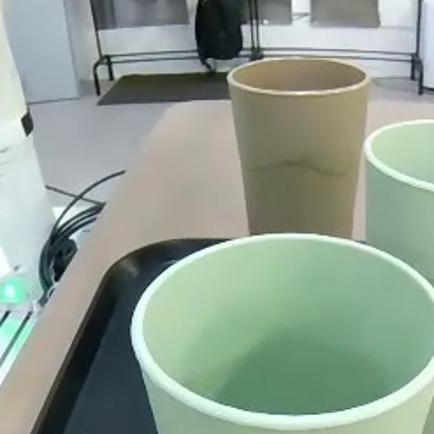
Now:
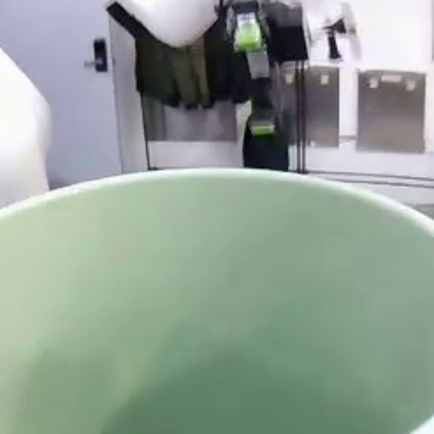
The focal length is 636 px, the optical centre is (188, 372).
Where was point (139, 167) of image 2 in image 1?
[91, 56]
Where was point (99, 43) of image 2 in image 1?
out of view
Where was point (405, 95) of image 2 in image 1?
out of view
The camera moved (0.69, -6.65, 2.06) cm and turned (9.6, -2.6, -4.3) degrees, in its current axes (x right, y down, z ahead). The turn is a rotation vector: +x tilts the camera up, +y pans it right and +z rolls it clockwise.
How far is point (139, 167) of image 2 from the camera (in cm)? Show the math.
In image 1: (91, 56)
Lens distortion: too large to triangulate
Depth ≈ 407.5 cm
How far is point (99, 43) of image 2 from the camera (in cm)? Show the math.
In image 1: out of view, so can't triangulate
Depth ≈ 346.2 cm
